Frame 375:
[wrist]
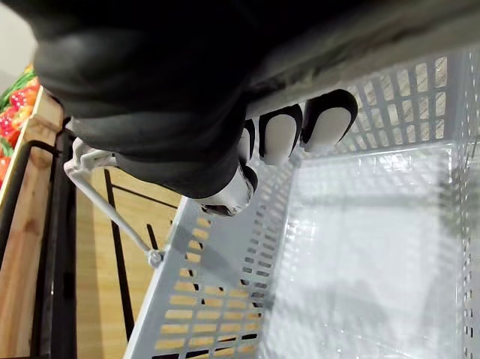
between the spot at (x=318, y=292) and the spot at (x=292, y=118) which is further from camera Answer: The spot at (x=318, y=292).
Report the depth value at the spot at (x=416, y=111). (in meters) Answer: Around 0.245 m.
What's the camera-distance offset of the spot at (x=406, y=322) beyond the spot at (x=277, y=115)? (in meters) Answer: Around 0.140 m.
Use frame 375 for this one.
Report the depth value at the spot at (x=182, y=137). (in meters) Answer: Around 0.059 m.
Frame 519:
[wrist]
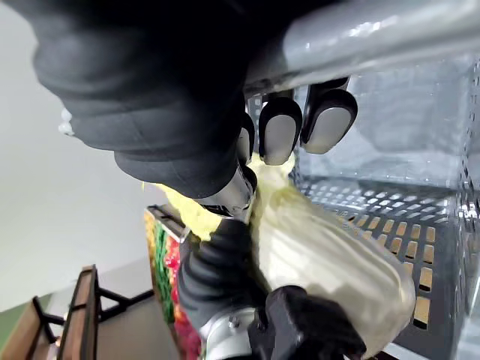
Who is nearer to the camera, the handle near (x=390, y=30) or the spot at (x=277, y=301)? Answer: The handle near (x=390, y=30).
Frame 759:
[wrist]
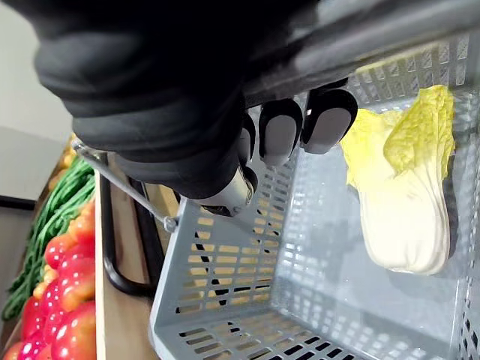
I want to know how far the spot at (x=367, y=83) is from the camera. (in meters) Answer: Around 0.279 m.
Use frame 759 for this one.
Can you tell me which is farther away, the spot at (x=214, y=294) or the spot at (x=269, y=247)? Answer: The spot at (x=269, y=247).
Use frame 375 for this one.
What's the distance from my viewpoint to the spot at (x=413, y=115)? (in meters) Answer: Around 0.251 m.
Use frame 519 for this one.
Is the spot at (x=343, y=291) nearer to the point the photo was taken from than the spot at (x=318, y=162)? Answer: Yep.
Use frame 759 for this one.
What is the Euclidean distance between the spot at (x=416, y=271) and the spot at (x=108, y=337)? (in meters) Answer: Around 0.347 m.
